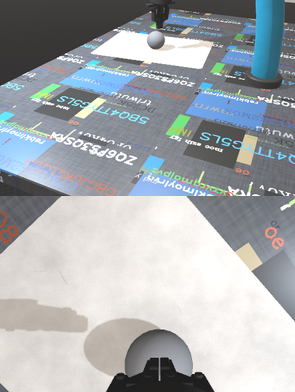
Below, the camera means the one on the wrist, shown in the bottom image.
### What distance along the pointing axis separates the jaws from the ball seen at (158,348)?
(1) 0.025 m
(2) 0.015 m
1

